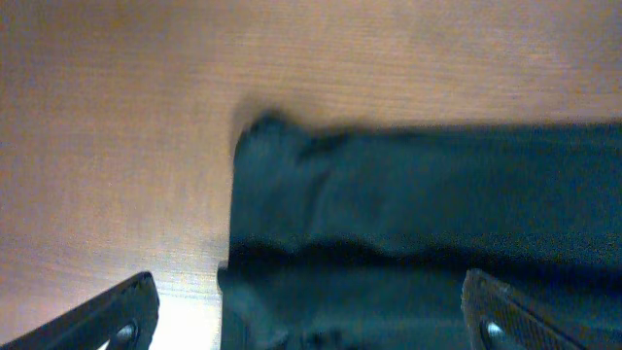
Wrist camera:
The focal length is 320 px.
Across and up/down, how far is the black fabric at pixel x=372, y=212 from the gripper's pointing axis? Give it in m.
Shift 0.049 m right and 0.064 m down.
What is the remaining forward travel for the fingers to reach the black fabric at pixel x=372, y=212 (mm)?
Approximately 141 mm.
